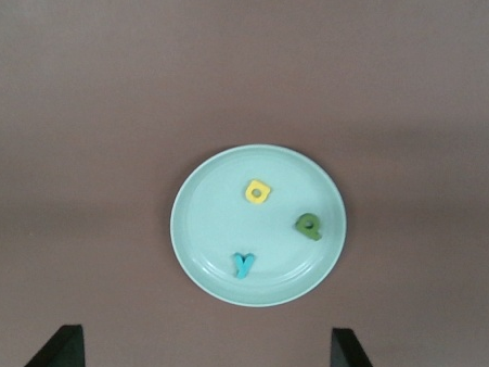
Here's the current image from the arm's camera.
Distance from the end of the fingers to the blue plate at (218,226), please.
13.1 in
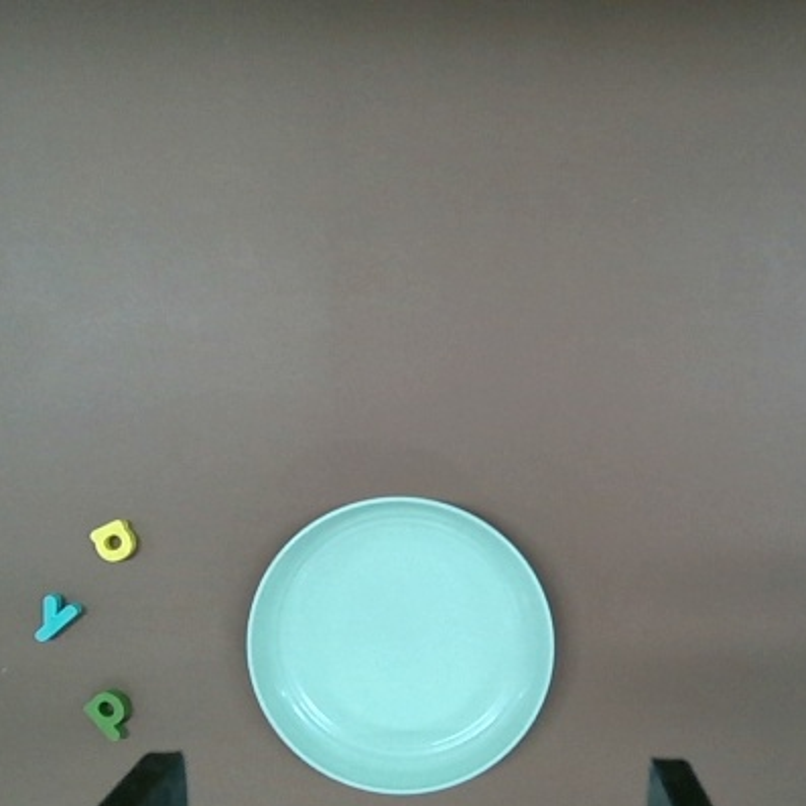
Distance from the end of the fingers to the blue plate at (400,620), please.
14.4 in
